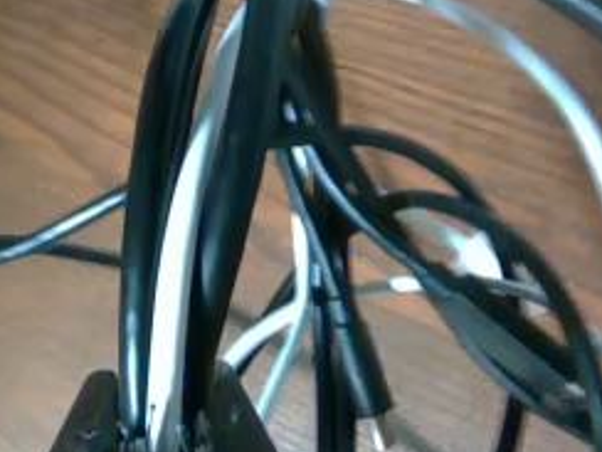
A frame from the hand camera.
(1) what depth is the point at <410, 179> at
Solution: ~34.0 cm
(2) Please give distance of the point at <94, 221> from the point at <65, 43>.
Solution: ~10.2 cm
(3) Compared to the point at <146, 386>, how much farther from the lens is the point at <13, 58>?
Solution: ~32.9 cm
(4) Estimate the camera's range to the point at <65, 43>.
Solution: ~40.3 cm
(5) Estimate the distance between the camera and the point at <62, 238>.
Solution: ~37.7 cm
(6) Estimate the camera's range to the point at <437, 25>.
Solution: ~35.1 cm
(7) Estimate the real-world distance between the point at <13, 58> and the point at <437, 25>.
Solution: ~22.1 cm
